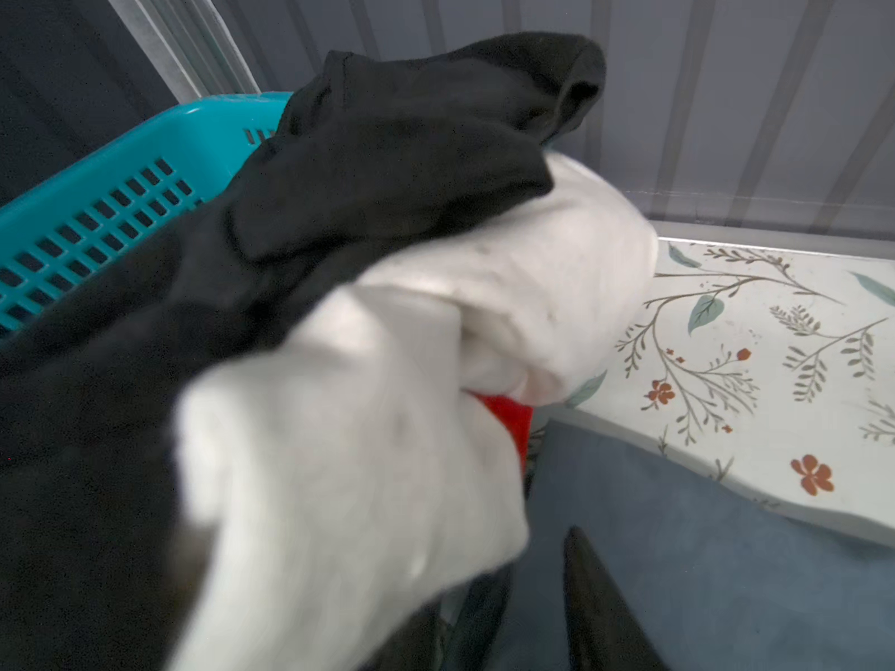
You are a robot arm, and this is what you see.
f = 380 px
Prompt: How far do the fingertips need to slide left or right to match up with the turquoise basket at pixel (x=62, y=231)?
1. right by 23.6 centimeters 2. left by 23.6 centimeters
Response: 2

